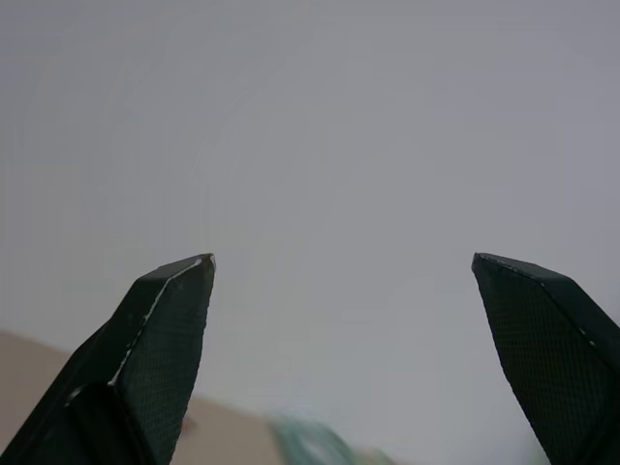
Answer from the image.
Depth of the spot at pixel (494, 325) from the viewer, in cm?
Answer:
roughly 9.5 cm
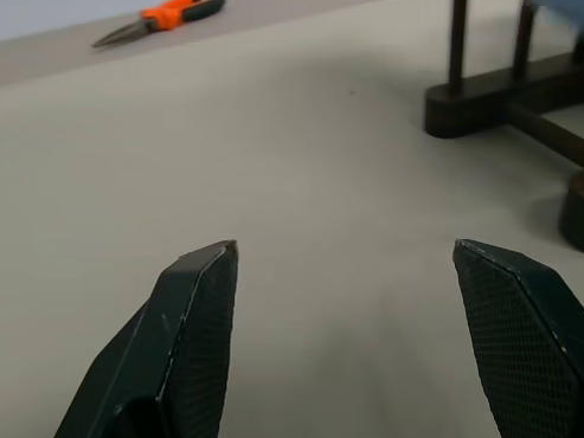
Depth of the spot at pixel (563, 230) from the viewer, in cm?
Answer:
roughly 15.4 cm
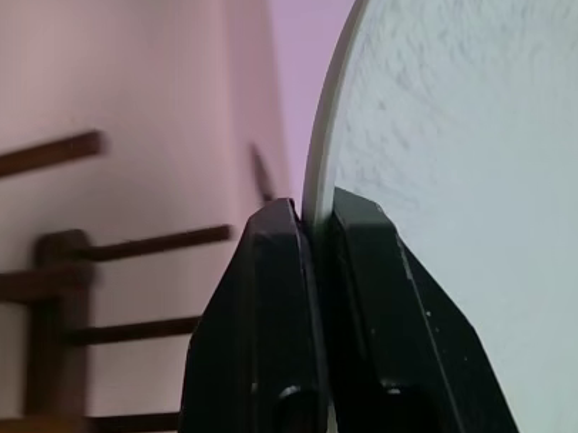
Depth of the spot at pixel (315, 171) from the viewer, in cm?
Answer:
roughly 8.7 cm
